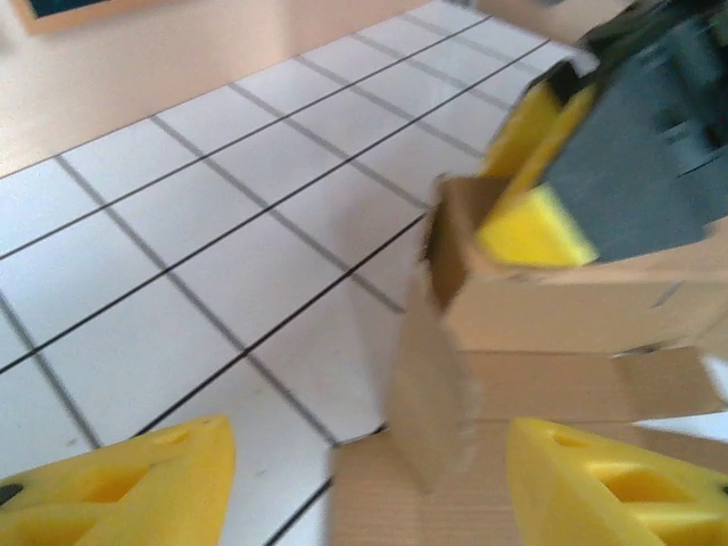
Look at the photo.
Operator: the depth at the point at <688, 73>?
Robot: 12.6 centimeters
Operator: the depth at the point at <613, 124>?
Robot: 13.1 centimeters
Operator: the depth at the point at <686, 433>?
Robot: 27.6 centimeters
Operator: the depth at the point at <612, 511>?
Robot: 5.9 centimeters
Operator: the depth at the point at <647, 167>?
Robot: 13.4 centimeters
